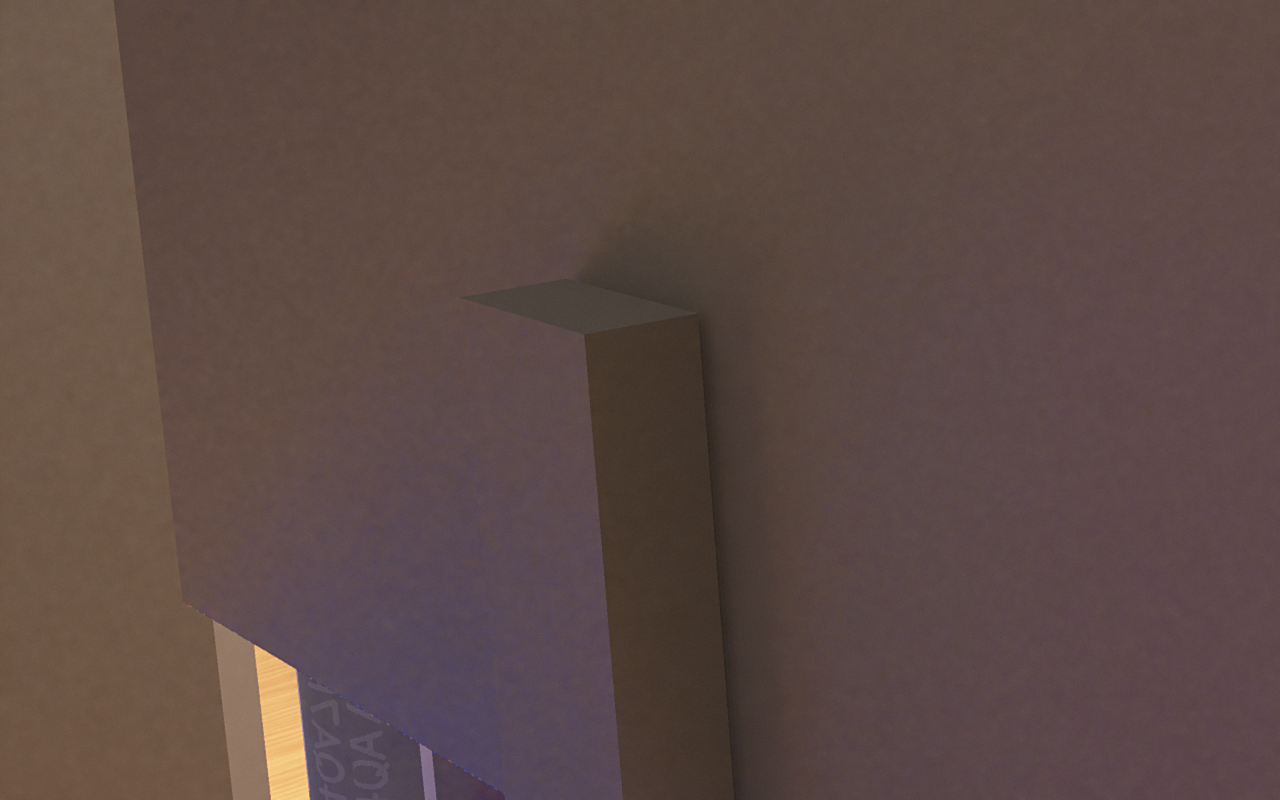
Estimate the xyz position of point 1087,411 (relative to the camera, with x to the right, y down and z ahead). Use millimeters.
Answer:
(71, 2, 491)

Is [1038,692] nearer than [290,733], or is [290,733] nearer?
[1038,692]

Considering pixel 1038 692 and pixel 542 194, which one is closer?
pixel 1038 692

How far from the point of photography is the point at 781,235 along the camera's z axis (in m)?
0.57

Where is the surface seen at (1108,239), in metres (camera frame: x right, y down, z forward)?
(0.073, -0.025, 0.479)

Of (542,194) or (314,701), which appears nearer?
(542,194)

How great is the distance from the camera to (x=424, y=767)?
0.99 meters

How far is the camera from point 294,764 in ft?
10.14

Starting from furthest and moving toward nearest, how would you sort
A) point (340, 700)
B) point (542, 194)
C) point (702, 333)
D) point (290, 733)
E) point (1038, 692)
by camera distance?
point (290, 733) → point (340, 700) → point (542, 194) → point (702, 333) → point (1038, 692)

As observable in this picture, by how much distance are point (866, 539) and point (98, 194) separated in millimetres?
1611

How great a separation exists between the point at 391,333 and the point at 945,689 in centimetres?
23.1

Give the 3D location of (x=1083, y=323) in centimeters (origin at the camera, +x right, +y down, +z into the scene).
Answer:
(7.0, -1.2, 48.8)

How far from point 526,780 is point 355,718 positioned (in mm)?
353

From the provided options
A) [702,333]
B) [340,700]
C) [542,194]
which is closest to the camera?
[702,333]

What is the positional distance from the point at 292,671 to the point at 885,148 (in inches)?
114.89

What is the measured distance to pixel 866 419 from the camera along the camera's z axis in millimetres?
551

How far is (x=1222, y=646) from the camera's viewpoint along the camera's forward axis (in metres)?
0.47

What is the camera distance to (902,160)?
1.725 feet

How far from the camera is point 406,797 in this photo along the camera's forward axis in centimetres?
99.1

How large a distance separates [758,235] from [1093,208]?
10.5 cm

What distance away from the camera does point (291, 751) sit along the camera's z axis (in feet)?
10.27

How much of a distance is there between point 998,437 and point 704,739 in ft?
0.41

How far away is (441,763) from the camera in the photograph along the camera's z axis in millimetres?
990
